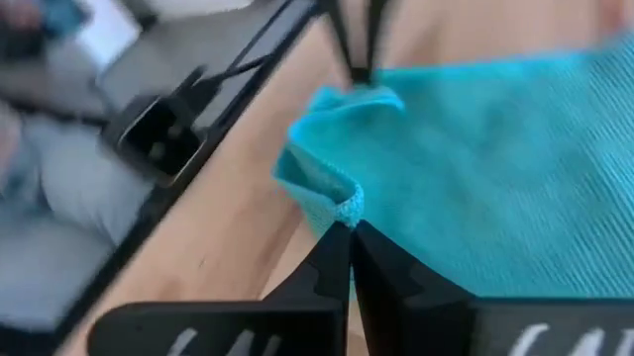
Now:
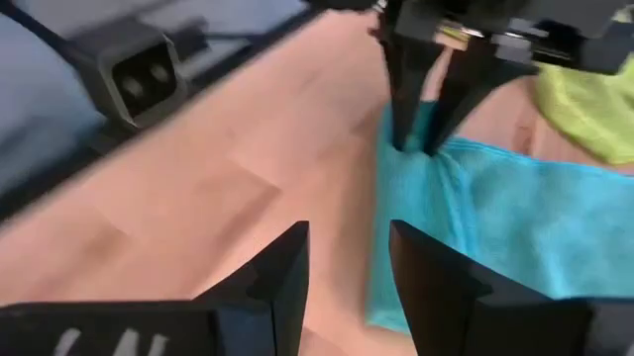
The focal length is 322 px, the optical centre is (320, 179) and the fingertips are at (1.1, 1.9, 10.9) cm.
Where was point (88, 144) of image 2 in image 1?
[149, 213]
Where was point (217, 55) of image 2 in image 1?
[235, 92]
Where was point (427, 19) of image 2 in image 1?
out of view
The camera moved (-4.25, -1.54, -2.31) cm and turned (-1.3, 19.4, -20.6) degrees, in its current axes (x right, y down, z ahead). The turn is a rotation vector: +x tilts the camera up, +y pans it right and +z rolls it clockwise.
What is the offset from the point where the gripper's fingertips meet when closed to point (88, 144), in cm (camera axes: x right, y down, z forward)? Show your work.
Match in image 1: (149, 213)
Lens distortion: small
Corrected for the turn = (149, 213) rotated by (1.3, -19.4, 20.6) degrees = (-27, 110)
Parallax in x = -27 - 88 = -115 px
Pixels from centre = -27 - 320 = -347 px
Depth = (focal length × move right - pixels from centre × move ahead) / parallax = (322 × (-4.25) - (-347) × (-2.31)) / (-115) = (-1368.5 - 801.57) / (-115) = -2170.07 / (-115) = 18.9 cm
Right of the camera ≈ -13.8 cm
Down from the camera ≈ -2.1 cm
Offset = (right, down, depth) - fingertips = (-13.8, -2.1, 18.9) - (1.1, 1.9, 10.9) = (-14.9, -4.0, 8.0) cm
Between the fingers? no
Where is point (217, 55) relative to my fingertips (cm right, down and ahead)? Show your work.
Match in image 1: (235, 92)
Lens distortion: small
Corrected for the turn = (235, 92) rotated by (1.3, -19.4, 20.6) degrees = (149, 21)
Parallax in x = 149 - 217 = -68 px
Pixels from centre = 149 - 320 = -171 px
Depth = (focal length × move right - pixels from centre × move ahead) / parallax = (322 × (-4.25) - (-171) × (-2.31)) / (-68) = (-1368.5 - 395.01) / (-68) = -1763.51 / (-68) = 25.9 cm
Right of the camera ≈ -8.4 cm
Down from the camera ≈ -10.1 cm
Offset = (right, down, depth) - fingertips = (-8.4, -10.1, 25.9) - (1.1, 1.9, 10.9) = (-9.5, -12.0, 15.0) cm
Between the fingers? no
